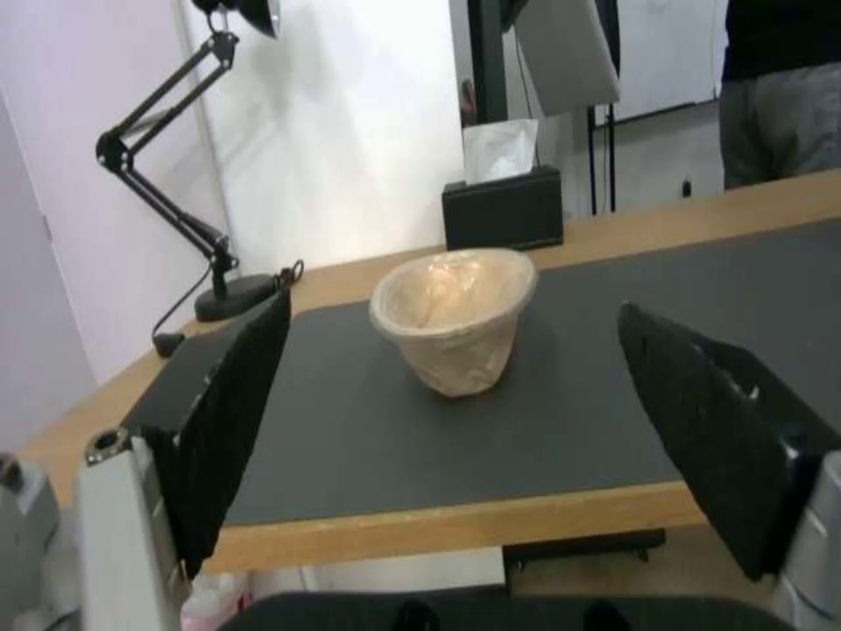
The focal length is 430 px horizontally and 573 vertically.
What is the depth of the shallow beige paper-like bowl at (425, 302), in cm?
41.2
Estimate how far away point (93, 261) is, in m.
0.943
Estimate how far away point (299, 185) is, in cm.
89.8
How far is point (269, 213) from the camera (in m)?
0.918
